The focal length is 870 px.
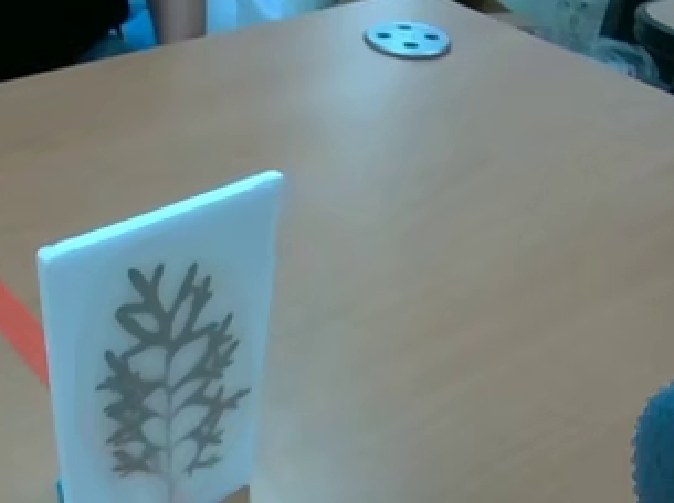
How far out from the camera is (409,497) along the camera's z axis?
0.381 meters

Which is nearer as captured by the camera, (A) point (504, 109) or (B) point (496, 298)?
(B) point (496, 298)

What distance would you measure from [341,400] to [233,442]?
93mm

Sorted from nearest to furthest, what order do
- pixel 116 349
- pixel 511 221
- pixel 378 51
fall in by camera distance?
pixel 116 349 → pixel 511 221 → pixel 378 51

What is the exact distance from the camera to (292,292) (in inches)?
19.52

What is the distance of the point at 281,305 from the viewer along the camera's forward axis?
48.5cm

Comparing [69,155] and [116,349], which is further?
[69,155]

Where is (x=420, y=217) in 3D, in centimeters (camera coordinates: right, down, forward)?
(5.3, -2.1, 58.4)

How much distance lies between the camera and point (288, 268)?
51.6 centimetres

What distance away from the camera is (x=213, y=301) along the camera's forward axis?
0.977ft

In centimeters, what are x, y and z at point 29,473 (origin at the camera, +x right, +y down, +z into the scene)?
(-13.4, 9.6, 35.9)

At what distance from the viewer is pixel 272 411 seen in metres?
0.414

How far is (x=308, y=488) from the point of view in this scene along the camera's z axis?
1.233 ft

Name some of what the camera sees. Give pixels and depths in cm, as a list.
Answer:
- card [166, 362]: 29.5 cm

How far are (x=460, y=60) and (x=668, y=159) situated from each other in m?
0.208

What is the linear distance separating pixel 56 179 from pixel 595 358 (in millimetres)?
349

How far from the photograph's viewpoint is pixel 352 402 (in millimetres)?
427

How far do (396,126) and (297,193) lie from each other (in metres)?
0.135
